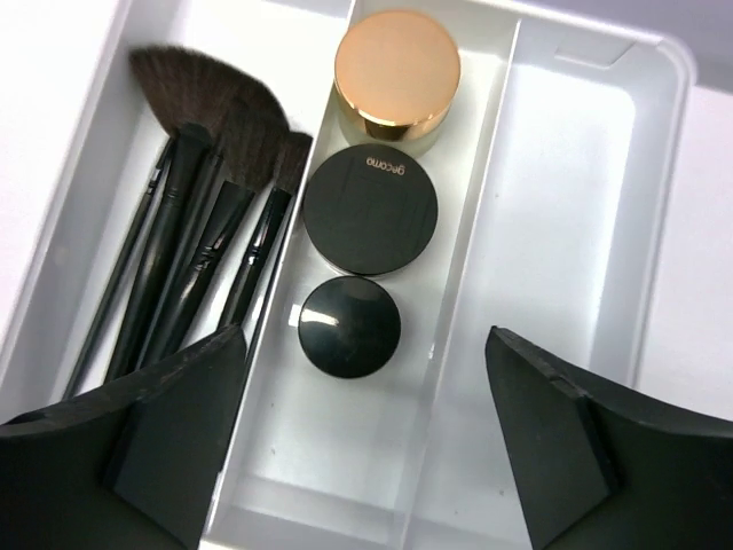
Q1. Which sits closer to the camera, the surface at x=473, y=219 or the gold-lidded jar at x=396, y=71, in this frame?
A) the gold-lidded jar at x=396, y=71
B) the surface at x=473, y=219
A1. A)

Q2. Estimate how far from the lens the white tray at x=655, y=228 is.
A) 44.3 cm
B) 95.5 cm
C) 9.5 cm
D) 20.5 cm
A2. D)

Q3. Please identify which of the surface at x=423, y=339 and the small compact at x=349, y=327 is nearest the camera.
A) the small compact at x=349, y=327
B) the surface at x=423, y=339
A3. A)

Q4. Determine whether the surface at x=549, y=407 is positioned farther from the camera than the surface at x=370, y=465.
A) No
B) Yes
A4. A)

Q5. Next: the surface at x=545, y=378 or the large compact at x=369, y=212, which is closer to the camera?
A) the surface at x=545, y=378
B) the large compact at x=369, y=212
A5. A)

Q6. Camera-to-surface at x=408, y=174 range?
A) 7.9 cm
B) 34.2 cm
C) 12.9 cm
D) 21.0 cm
A6. D)

Q7. The large compact at x=369, y=212 from the gold-lidded jar at x=396, y=71, distance?
A) 3.8 cm
B) 6.2 cm
A7. B)

Q8. Would the surface at x=246, y=269 be more than 50 cm from the camera in this shot?
A) No
B) Yes
A8. A)

